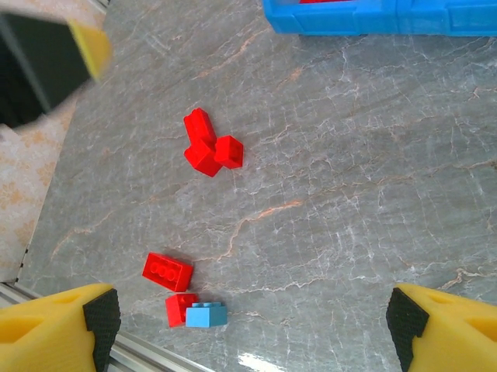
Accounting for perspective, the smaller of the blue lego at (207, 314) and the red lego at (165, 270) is the blue lego.
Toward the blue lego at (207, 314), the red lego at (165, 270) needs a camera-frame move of 62 millimeters to the right, 27 millimeters down and 62 millimeters back.
